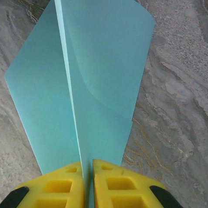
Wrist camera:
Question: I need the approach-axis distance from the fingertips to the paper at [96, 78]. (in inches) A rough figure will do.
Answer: 2 inches

